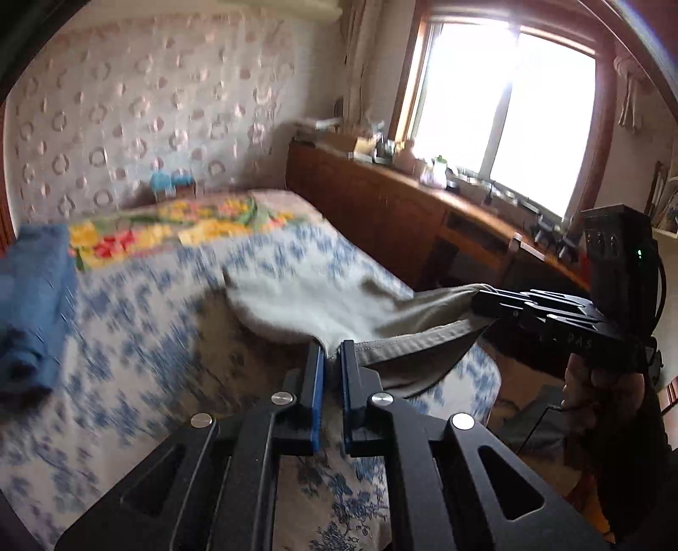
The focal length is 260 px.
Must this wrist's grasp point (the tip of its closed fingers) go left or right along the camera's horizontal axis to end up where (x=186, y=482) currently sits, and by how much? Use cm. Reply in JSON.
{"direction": "left", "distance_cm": 3.3}

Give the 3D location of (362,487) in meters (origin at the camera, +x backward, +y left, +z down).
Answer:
(-0.170, -0.026, 0.167)

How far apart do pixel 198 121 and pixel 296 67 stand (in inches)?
34.22

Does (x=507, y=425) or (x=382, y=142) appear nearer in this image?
(x=507, y=425)

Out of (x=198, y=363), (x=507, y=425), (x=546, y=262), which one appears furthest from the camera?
(x=546, y=262)

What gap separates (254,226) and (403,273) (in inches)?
35.60

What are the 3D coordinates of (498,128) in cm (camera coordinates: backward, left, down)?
(-115.0, -102.7, -96.8)

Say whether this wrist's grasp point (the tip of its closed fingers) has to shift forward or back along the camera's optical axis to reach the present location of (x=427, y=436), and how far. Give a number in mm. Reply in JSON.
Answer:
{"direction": "back", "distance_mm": 67}

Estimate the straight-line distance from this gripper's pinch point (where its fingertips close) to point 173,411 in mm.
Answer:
172

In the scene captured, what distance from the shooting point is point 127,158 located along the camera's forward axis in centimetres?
119.9

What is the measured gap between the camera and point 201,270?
0.36 metres

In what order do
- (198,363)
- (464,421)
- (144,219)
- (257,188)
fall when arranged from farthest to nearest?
1. (257,188)
2. (144,219)
3. (198,363)
4. (464,421)

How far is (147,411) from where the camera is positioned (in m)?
0.18

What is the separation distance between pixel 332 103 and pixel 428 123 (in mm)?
882

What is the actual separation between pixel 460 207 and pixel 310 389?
4.315ft

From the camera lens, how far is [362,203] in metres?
1.59

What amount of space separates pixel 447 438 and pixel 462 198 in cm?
156.0

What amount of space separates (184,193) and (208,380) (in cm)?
164.8

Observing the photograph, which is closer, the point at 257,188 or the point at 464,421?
the point at 464,421

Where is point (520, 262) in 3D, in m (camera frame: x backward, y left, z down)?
(-0.605, -0.538, -0.067)

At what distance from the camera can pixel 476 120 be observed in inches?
50.04

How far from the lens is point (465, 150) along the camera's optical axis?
4.668 feet

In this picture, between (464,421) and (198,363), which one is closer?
(464,421)

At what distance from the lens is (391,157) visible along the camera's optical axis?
1.64m

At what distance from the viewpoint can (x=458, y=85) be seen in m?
1.24

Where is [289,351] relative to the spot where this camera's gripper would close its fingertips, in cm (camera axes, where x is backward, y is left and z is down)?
(-14.1, 4.5, 3.5)

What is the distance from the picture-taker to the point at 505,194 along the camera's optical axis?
4.042 feet
